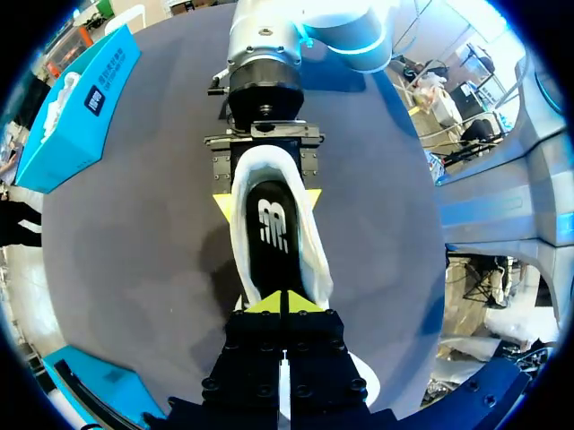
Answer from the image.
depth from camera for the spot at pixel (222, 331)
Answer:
0.218 m
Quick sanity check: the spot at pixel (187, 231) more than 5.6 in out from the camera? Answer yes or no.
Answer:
yes
